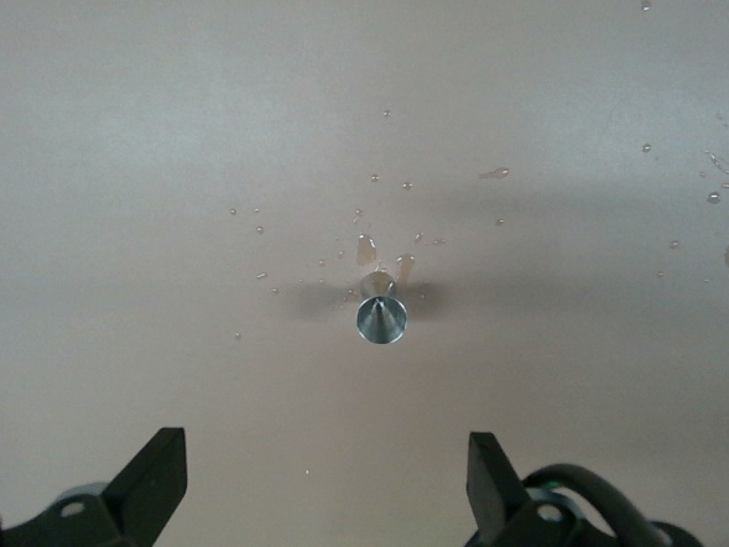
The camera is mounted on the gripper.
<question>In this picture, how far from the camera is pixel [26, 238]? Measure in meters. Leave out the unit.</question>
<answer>0.546</answer>
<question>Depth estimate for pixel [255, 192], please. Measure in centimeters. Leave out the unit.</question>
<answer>53.3</answer>
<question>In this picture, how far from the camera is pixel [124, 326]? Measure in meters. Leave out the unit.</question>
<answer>0.570</answer>
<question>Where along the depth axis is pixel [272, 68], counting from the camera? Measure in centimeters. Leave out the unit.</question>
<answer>50.3</answer>
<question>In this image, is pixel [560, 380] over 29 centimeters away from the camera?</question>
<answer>yes</answer>
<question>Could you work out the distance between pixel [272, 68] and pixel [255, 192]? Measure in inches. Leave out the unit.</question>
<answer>5.2</answer>
